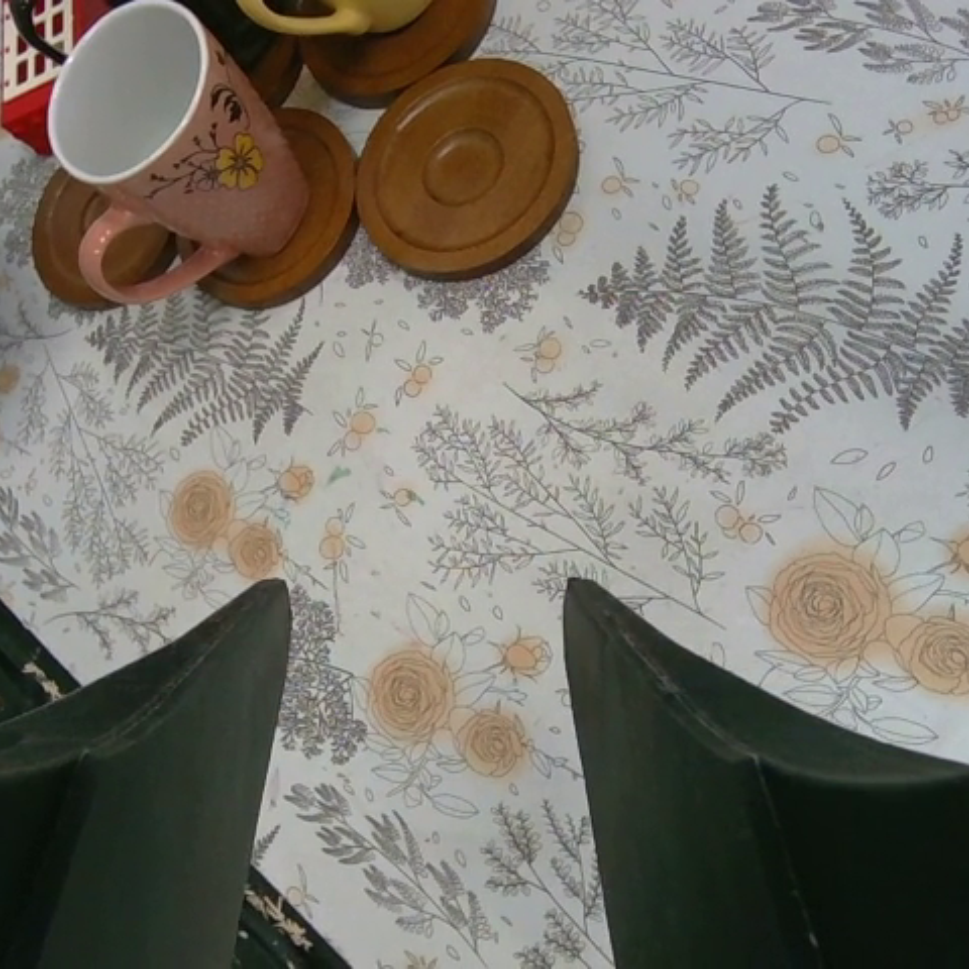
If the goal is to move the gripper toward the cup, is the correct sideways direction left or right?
Left
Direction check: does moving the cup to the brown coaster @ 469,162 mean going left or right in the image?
Right
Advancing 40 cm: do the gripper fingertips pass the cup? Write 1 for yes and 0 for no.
1
